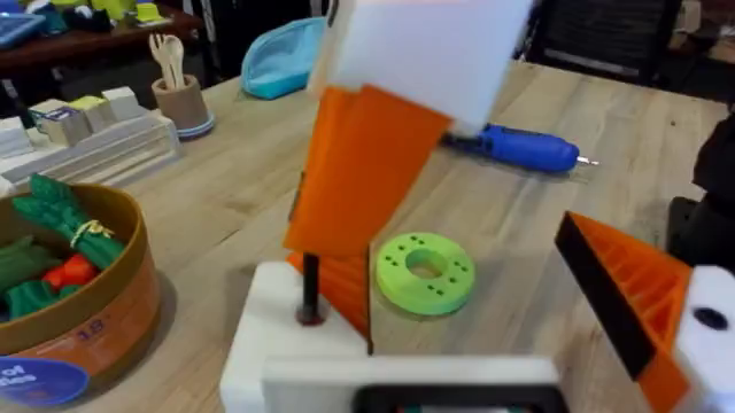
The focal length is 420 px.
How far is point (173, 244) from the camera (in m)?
0.413
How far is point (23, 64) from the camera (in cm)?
114.3
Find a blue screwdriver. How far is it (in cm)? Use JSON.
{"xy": [534, 150], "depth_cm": 51.5}
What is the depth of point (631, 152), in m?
0.588
